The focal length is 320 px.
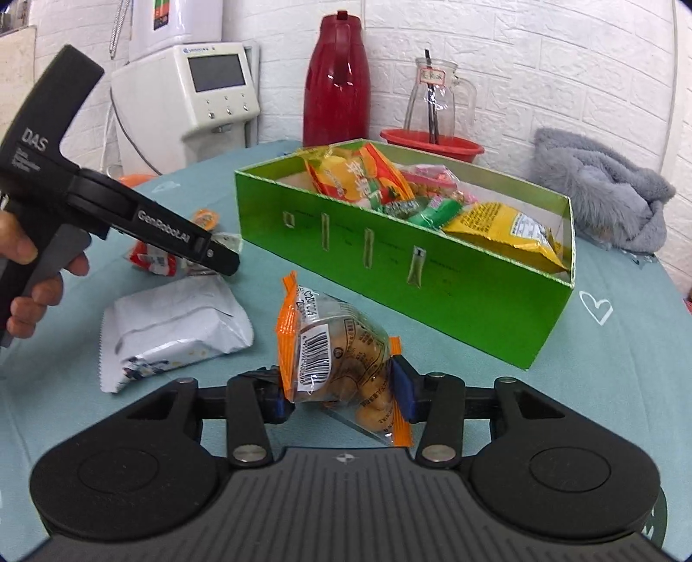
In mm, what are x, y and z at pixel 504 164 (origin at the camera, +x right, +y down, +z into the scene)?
(316, -233, 561)

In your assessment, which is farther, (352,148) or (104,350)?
(352,148)

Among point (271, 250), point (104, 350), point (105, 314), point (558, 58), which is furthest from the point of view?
point (558, 58)

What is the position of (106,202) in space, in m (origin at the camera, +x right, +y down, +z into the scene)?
(-0.110, -0.036, 0.115)

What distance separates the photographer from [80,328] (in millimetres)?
190

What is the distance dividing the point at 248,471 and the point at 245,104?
0.841 metres

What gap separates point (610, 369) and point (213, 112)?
813 millimetres

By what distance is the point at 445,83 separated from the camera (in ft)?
1.507

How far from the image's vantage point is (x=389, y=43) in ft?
1.759

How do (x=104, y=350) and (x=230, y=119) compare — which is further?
(x=230, y=119)

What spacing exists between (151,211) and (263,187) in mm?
129

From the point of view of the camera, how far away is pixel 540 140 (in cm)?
47.7

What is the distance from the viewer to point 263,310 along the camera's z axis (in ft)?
0.738

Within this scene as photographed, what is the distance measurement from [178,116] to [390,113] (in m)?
0.477

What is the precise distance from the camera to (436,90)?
0.481 meters

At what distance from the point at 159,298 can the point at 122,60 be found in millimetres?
1079

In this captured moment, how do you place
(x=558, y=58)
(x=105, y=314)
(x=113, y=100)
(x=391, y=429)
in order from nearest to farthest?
1. (x=391, y=429)
2. (x=105, y=314)
3. (x=558, y=58)
4. (x=113, y=100)

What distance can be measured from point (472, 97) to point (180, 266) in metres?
0.519

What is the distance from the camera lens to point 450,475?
4.9cm

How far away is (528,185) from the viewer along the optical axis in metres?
0.306

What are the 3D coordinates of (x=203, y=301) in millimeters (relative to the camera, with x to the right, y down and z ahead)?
(-91, 13, 191)

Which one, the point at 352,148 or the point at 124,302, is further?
the point at 352,148

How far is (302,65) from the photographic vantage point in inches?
25.49
